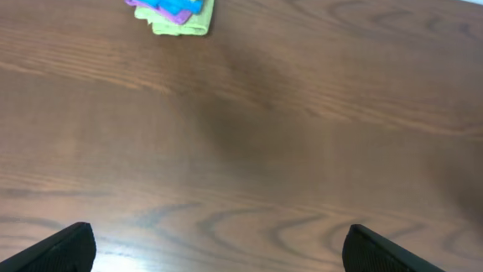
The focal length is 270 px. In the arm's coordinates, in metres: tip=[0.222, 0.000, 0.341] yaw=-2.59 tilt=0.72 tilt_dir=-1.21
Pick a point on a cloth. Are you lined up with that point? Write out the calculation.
Cloth: at (194, 27)
Spot straight below the gripper: (179, 215)
Error right in the picture ≈ 0.012 m
Error up in the picture ≈ 0.312 m
Picture right, in the arm's axes = (cos(yaw), sin(yaw)) = (cos(-2.59), sin(-2.59)) = (-0.852, -0.524)
Picture up, in the arm's axes = (-sin(yaw), cos(yaw)) = (0.524, -0.852)
Move = error right * picture right + error up * picture up = 0.012 * (-0.852, -0.524) + 0.312 * (0.524, -0.852) = (0.153, -0.272) m
New position = tip + move = (0.222, 0.000) + (0.153, -0.272) = (0.375, -0.272) m
Length of the move = sqrt(0.153^2 + (-0.272)^2) = 0.312 m
Lined up (within 0.02 m)? 0.312 >= 0.02, so no
